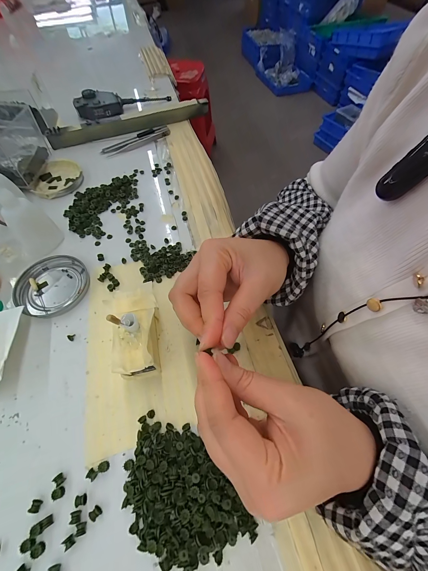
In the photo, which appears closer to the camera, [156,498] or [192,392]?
[156,498]

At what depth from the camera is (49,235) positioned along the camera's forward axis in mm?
295

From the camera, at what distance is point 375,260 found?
0.193 metres

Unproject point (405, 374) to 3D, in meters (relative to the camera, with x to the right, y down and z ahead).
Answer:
(0.134, 0.062, 0.166)

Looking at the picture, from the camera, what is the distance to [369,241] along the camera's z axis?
198mm

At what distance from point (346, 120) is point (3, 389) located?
2.194 meters

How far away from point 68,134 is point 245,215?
1.899 m

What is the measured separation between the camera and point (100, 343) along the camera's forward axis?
0.814 feet

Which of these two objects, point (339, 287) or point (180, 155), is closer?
point (339, 287)

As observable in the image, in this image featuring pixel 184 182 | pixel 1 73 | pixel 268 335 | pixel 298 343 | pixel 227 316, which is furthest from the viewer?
pixel 1 73

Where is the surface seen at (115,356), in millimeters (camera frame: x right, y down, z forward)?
(-87, 62, 209)

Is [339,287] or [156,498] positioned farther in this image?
[339,287]

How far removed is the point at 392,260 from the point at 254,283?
0.106m

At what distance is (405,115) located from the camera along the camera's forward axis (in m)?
0.177

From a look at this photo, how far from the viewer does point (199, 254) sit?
19.6 centimetres

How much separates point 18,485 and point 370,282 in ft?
1.070

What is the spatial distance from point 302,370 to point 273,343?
0.296 ft

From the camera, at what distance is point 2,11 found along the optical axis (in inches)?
33.11

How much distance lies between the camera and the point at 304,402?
14.3 cm

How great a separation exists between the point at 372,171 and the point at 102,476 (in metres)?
0.337

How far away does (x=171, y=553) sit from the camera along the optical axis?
16.7 cm

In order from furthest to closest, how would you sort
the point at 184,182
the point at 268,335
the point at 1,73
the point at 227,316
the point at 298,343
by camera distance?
the point at 1,73, the point at 184,182, the point at 298,343, the point at 268,335, the point at 227,316

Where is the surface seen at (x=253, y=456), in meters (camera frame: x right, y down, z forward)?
(0.020, 0.087, 0.120)
